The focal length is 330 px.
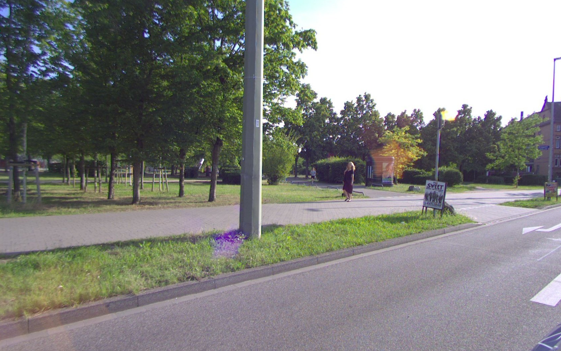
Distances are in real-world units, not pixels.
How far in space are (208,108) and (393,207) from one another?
801 cm

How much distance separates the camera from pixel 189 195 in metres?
15.6

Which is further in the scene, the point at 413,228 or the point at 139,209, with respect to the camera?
the point at 139,209

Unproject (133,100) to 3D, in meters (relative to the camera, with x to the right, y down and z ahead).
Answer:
(-4.45, -2.20, 10.11)

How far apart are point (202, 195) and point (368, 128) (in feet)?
134

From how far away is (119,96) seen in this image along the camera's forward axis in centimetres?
983

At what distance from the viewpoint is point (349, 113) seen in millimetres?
57919

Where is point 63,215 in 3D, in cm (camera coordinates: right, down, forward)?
(-530, 95, 811)

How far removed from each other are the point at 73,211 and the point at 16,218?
5.03 feet

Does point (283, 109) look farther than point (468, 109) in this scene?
No

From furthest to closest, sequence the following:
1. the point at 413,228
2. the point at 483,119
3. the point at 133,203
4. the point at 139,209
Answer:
the point at 483,119 > the point at 133,203 > the point at 139,209 > the point at 413,228

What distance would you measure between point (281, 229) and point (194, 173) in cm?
3569

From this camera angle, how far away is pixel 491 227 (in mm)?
9881

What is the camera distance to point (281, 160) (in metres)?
30.0

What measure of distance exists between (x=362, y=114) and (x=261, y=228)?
159ft

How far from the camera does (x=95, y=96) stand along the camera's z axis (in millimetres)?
10461

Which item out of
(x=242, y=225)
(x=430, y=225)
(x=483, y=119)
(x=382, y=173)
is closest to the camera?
(x=242, y=225)

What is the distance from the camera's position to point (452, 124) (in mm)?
55668

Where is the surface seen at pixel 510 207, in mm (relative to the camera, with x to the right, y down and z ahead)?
(10470, 1409, 15033)

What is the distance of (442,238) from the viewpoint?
7989 millimetres

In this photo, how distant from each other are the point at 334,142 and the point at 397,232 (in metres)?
53.2

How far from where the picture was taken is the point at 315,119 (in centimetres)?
4846
